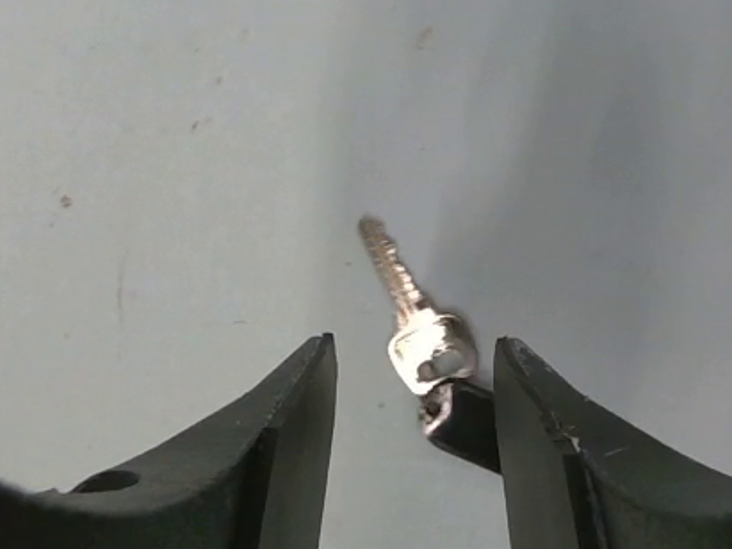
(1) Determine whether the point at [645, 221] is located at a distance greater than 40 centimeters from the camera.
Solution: no
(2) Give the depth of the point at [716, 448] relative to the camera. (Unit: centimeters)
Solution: 17.4 centimeters
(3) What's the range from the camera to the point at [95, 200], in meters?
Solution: 0.236 meters
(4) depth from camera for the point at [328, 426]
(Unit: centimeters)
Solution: 14.5 centimeters
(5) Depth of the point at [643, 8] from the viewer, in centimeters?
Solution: 16.5 centimeters
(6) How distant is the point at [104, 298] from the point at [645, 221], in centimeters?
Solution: 17.5 centimeters
